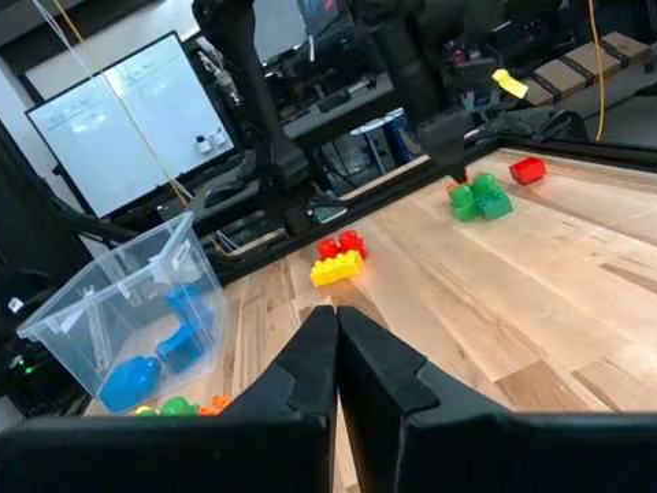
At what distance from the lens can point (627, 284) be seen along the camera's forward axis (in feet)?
1.18

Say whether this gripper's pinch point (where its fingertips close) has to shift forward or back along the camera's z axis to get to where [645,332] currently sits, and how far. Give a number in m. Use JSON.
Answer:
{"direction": "forward", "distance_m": 0.201}

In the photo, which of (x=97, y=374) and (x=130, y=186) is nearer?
(x=97, y=374)

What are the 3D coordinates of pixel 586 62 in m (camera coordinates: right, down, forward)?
(1.988, -1.427, 3.568)

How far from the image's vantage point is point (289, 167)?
709 mm

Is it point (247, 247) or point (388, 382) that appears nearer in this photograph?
point (388, 382)

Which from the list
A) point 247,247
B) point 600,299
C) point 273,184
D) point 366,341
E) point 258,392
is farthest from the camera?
point 247,247

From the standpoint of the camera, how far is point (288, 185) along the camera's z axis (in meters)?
0.71

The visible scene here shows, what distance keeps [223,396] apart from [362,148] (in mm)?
3093

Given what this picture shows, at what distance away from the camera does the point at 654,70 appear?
376.7 centimetres

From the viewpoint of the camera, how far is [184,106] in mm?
3327

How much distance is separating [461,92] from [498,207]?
14.2 centimetres

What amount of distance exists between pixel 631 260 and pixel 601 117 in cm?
335.3

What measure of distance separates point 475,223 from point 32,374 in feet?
2.66

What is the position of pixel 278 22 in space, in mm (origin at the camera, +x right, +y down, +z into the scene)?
(-387, -1706, 3358)

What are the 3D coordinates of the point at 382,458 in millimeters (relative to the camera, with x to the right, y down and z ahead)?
(8, 33, 69)

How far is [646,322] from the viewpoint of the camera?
0.32 metres

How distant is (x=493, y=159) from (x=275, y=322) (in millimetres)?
449

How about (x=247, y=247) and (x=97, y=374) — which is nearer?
(x=97, y=374)

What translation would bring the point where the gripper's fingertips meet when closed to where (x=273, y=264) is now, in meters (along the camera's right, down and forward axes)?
(-0.098, 0.013, 0.642)

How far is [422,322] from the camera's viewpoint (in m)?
0.42

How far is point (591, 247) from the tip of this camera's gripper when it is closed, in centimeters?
38.8

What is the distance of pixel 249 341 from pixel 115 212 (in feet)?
10.73

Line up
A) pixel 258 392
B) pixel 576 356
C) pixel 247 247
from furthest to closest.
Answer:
pixel 247 247
pixel 576 356
pixel 258 392

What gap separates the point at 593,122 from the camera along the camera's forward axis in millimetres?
3163

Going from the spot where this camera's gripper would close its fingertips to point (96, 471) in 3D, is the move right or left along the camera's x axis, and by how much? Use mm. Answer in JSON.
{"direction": "left", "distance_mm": 22}

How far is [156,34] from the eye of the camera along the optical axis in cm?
328.8
